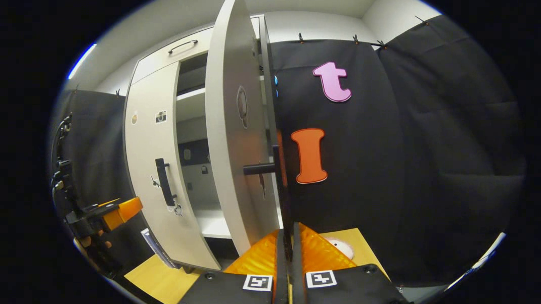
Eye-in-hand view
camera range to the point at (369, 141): 30.5 inches
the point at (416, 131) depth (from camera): 24.8 inches
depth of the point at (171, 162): 13.3 inches
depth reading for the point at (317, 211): 32.7 inches
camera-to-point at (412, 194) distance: 26.1 inches
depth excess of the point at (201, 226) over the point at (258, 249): 14.1 inches
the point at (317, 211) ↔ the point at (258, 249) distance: 33.1 inches
